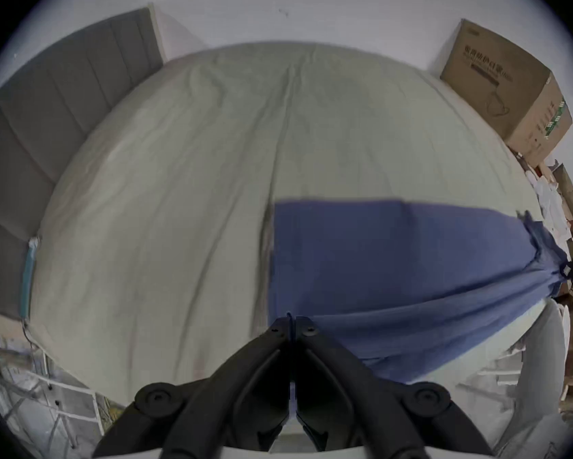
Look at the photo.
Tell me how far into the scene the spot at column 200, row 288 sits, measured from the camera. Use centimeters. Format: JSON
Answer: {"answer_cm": 15.0}
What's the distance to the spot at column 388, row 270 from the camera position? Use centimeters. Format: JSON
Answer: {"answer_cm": 14.9}
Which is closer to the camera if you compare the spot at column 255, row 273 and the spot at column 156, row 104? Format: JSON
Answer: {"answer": "spot at column 255, row 273"}
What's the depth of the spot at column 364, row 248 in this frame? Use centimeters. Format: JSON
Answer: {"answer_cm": 15.8}
